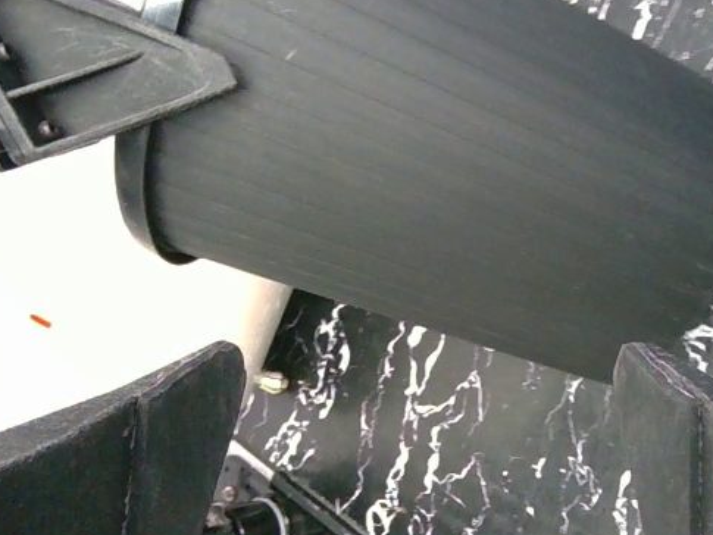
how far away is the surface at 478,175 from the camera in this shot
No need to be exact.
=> The camera's distance to the surface at 478,175 comes out to 0.28 m.
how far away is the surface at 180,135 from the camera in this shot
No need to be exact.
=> The camera's distance to the surface at 180,135 comes out to 0.28 m.
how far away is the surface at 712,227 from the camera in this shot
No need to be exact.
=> The camera's distance to the surface at 712,227 comes out to 0.30 m.
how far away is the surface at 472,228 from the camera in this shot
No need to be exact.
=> The camera's distance to the surface at 472,228 comes out to 0.29 m.
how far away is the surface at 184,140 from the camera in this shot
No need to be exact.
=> The camera's distance to the surface at 184,140 comes out to 0.28 m.
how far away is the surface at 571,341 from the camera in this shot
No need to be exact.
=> The camera's distance to the surface at 571,341 comes out to 0.33 m.
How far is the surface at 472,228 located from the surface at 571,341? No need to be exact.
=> Measured in 3D, the distance from the surface at 472,228 to the surface at 571,341 is 0.09 m.
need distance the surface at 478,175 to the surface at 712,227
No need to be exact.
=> A straight line from the surface at 478,175 to the surface at 712,227 would be 0.13 m long.
